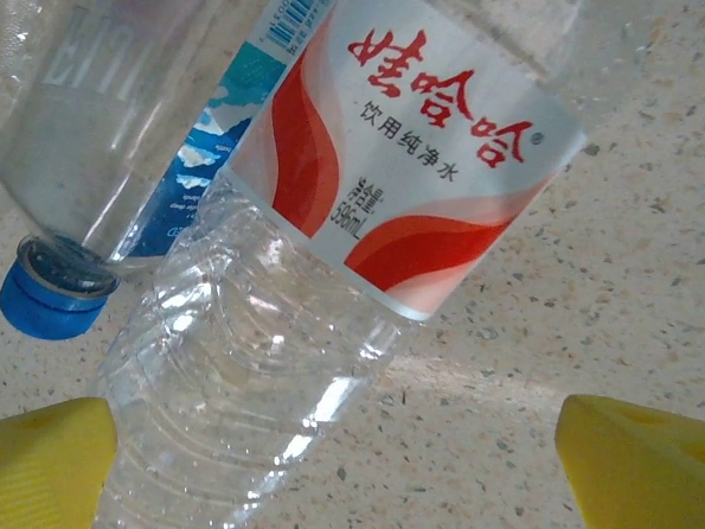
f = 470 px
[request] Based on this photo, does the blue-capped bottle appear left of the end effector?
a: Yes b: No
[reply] a: Yes
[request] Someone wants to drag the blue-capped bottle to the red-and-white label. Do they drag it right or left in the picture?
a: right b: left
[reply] a: right
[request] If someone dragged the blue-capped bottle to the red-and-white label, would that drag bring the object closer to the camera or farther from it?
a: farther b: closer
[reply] b: closer
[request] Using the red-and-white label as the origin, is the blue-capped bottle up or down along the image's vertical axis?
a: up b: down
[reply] b: down
